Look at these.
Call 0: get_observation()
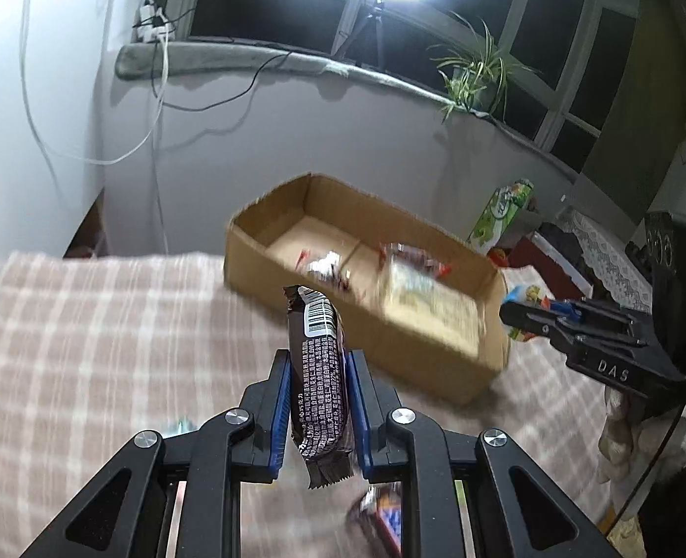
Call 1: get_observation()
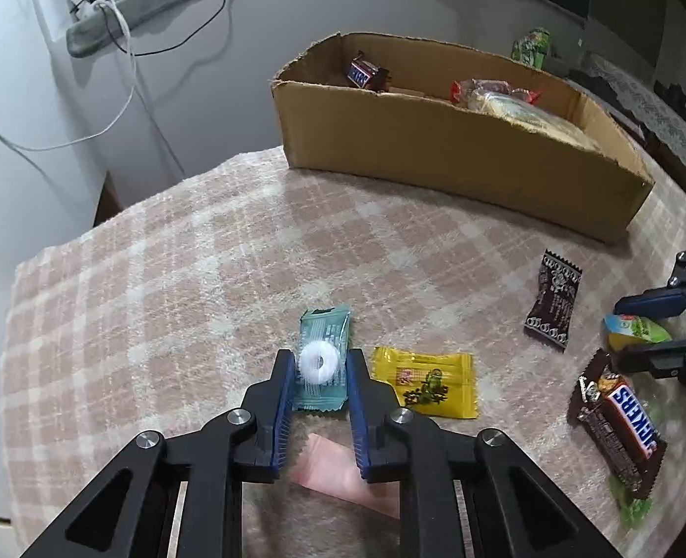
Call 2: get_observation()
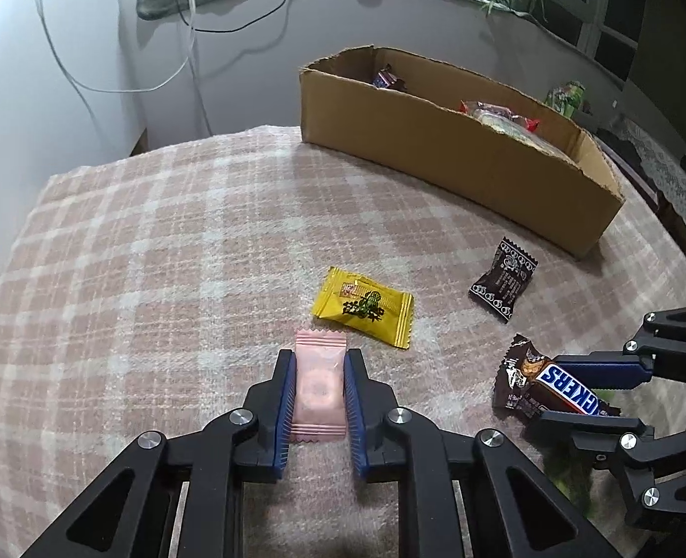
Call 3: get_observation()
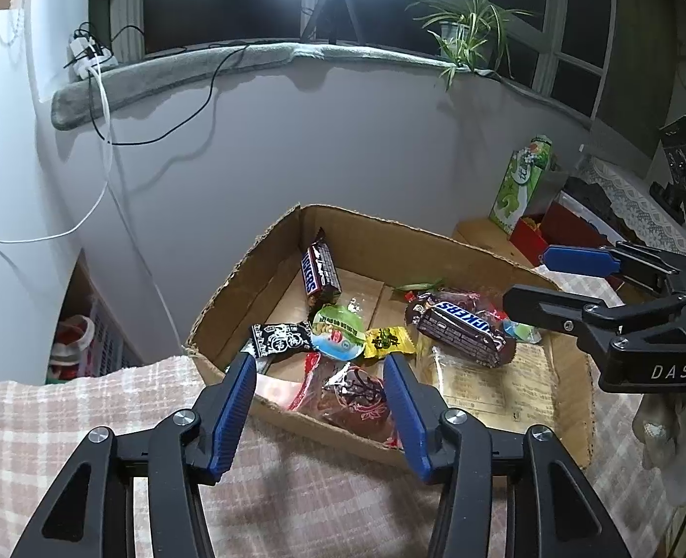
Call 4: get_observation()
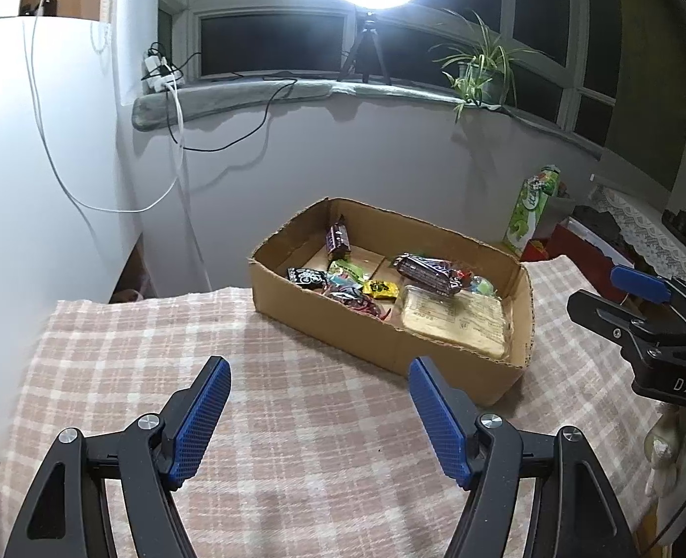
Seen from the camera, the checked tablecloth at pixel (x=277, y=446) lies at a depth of 19.7 cm.
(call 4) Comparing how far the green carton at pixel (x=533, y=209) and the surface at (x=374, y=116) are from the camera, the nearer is the surface at (x=374, y=116).
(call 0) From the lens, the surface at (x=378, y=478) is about 6.8 cm away.
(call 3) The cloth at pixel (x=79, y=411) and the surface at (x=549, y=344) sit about 39.9 cm from each other.
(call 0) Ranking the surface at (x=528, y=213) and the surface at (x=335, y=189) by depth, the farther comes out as the surface at (x=528, y=213).
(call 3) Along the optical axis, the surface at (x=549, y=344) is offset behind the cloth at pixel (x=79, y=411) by 7.5 cm.
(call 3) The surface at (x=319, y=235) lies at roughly 26.8 cm from the camera.
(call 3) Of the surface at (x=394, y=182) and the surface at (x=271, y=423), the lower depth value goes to the surface at (x=271, y=423).
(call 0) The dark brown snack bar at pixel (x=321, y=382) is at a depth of 10.6 cm.
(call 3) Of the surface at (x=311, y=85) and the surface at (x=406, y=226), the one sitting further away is the surface at (x=311, y=85).
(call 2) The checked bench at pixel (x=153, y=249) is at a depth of 15.4 cm.
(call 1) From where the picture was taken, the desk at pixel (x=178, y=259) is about 15.7 cm away.
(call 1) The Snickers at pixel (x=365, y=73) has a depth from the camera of 21.8 cm.
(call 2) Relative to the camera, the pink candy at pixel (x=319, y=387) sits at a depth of 11.7 cm.
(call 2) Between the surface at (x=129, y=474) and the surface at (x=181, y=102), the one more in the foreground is the surface at (x=129, y=474).
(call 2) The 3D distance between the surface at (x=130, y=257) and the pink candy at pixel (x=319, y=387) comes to 13.5 cm.
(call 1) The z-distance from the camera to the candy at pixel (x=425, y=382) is 11.1 cm.
